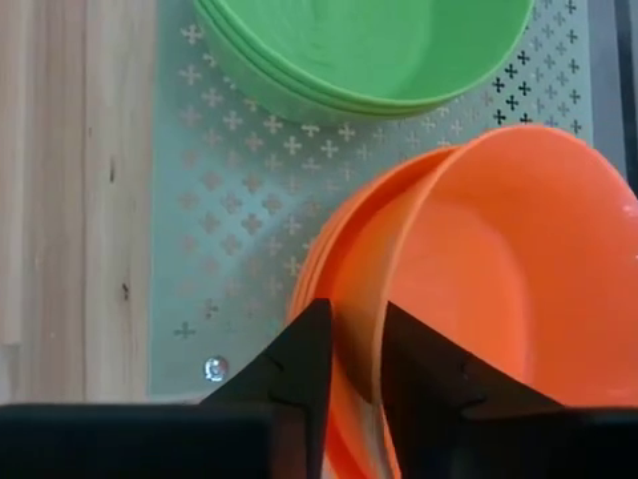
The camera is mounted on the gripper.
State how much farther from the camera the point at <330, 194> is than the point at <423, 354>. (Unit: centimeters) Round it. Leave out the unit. 10
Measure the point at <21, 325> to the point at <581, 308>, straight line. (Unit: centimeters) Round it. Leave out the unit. 29
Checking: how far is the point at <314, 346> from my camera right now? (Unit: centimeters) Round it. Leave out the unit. 8
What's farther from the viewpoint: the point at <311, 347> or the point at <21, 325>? point at <21, 325>
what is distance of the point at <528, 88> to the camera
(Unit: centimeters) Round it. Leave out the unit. 23
